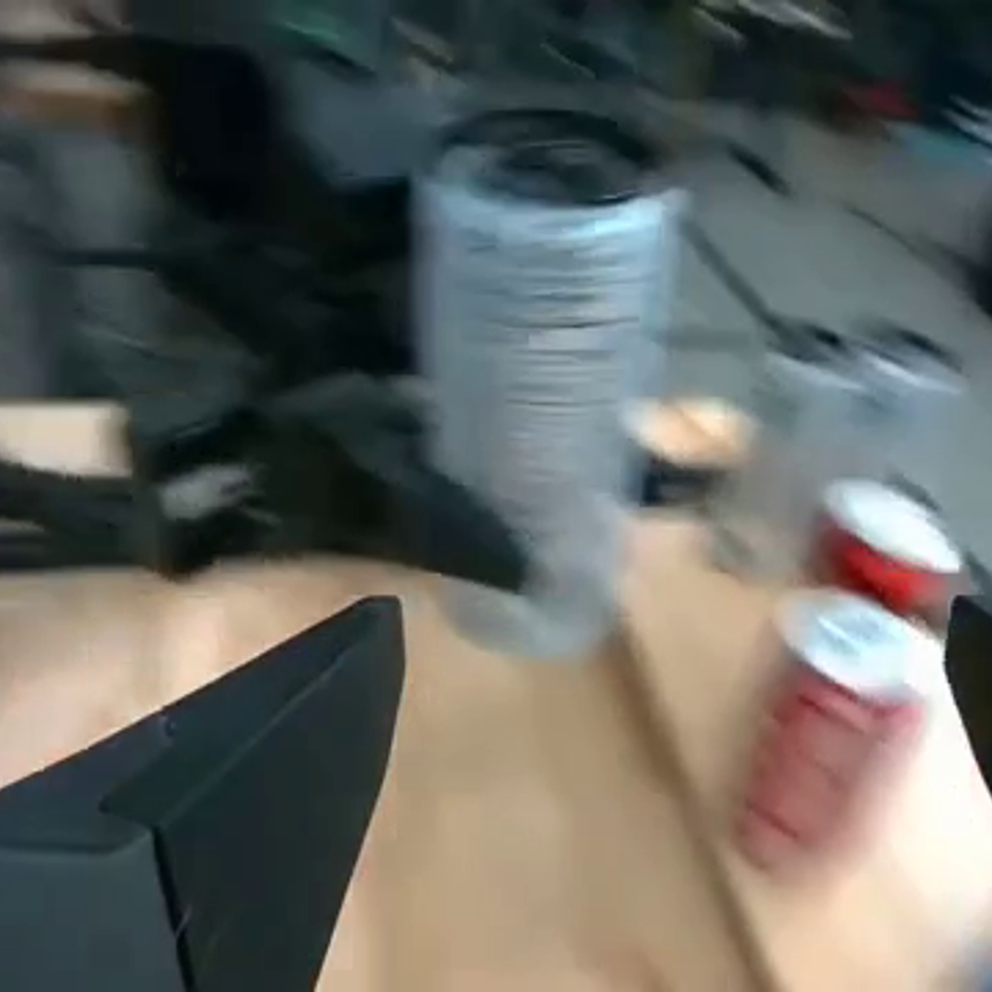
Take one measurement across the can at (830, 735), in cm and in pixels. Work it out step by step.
Actual span: about 5.5 cm
Endpoints: (761, 722), (899, 749)
Span in pixels = sqrt((899 - 761)^2 + (749 - 722)^2) = 141 px
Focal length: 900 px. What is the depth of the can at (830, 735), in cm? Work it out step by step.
Depth = focal length * actual span / span in pixels = 900 * 5.5 / 141 = 35.1 cm
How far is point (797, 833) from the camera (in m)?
0.388
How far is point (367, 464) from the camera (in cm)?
23.7
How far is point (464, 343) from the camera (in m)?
0.215
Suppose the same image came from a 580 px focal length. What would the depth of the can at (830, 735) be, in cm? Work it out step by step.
Depth = focal length * actual span / span in pixels = 580 * 5.5 / 141 = 22.6 cm
